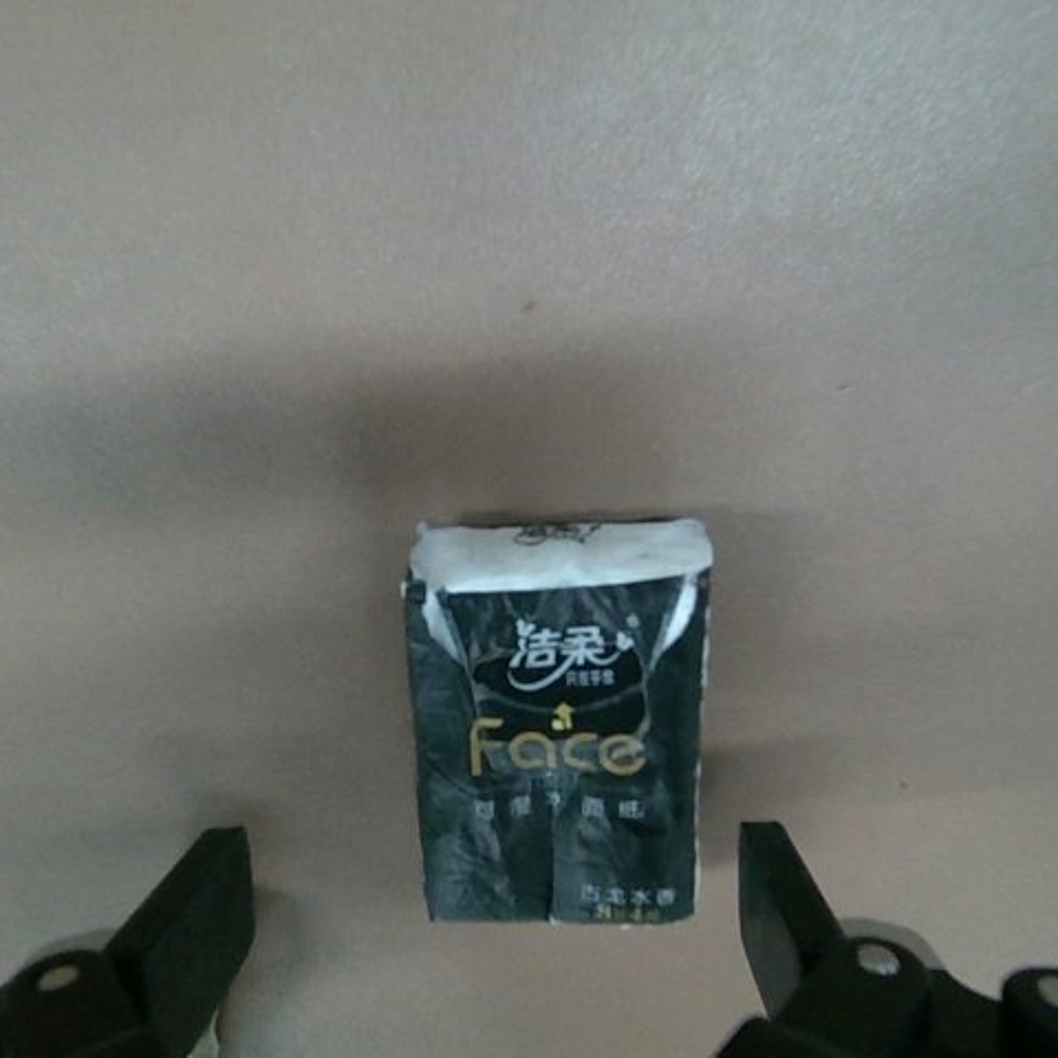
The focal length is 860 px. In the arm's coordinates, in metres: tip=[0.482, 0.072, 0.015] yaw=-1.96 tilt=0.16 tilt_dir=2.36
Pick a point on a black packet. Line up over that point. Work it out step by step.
Black packet: at (558, 638)
Where the gripper would land: (495, 842)
Error right in the picture ≈ 0.013 m
Error up in the picture ≈ 0.047 m
Picture right, in the arm's axes = (cos(yaw), sin(yaw)) = (cos(-1.96), sin(-1.96)) = (-0.379, -0.925)
Picture up, in the arm's axes = (-sin(yaw), cos(yaw)) = (0.925, -0.379)
Move = error right · picture right + error up · picture up = 0.013 · (-0.379, -0.925) + 0.047 · (0.925, -0.379) = (0.039, -0.030) m
New position = tip + move = (0.482, 0.072) + (0.039, -0.030) = (0.521, 0.042) m
Length of the move = √(0.039² + (-0.030)²) = 0.049 m
Already lined up (within 0.02 m)? 0.049 ≥ 0.02, so no
